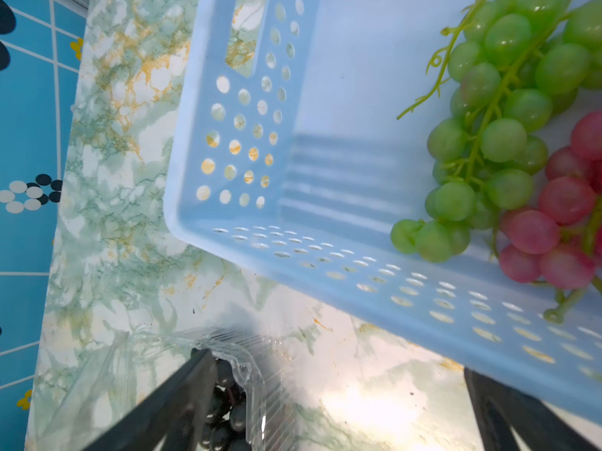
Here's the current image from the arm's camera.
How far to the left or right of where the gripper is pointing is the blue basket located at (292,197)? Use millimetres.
left: 33 mm
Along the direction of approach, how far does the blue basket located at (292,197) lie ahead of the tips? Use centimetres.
12 cm
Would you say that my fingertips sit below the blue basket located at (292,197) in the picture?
yes
